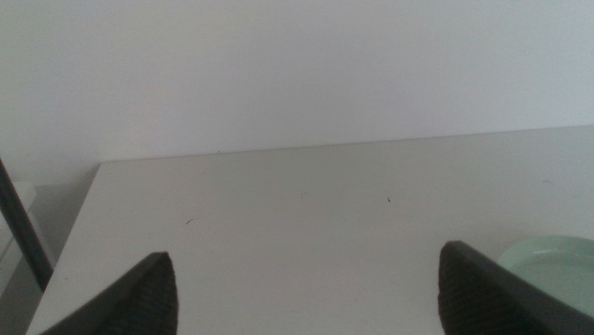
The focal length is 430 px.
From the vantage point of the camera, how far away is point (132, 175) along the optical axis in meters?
0.64

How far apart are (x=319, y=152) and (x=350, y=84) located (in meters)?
0.12

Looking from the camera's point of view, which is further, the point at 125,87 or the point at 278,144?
the point at 278,144

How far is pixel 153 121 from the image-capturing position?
64.0 centimetres

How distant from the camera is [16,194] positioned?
0.42m

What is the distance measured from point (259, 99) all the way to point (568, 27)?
0.45m

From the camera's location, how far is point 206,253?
504 millimetres

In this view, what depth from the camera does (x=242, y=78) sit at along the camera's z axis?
61.6 cm

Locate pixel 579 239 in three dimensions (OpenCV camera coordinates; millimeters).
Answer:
(318, 81, 490)

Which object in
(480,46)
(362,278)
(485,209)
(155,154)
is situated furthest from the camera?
(155,154)

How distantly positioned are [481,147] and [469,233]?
0.22 metres

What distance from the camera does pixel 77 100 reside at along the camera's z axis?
2.002 ft

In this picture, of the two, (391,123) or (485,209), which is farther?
(391,123)

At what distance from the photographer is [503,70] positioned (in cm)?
64.7

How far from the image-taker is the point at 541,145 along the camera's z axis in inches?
27.53

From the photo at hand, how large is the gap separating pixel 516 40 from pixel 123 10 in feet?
1.76

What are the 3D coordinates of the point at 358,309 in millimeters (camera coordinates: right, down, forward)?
(61, 142, 435)

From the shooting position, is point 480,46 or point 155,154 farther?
point 155,154

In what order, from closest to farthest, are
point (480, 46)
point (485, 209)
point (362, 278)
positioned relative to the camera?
point (362, 278) → point (485, 209) → point (480, 46)

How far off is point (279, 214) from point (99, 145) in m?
0.30

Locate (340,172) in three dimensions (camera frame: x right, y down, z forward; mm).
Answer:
(64, 8, 643)

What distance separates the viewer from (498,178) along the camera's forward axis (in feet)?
2.06

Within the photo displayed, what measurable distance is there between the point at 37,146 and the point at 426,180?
57.1 cm
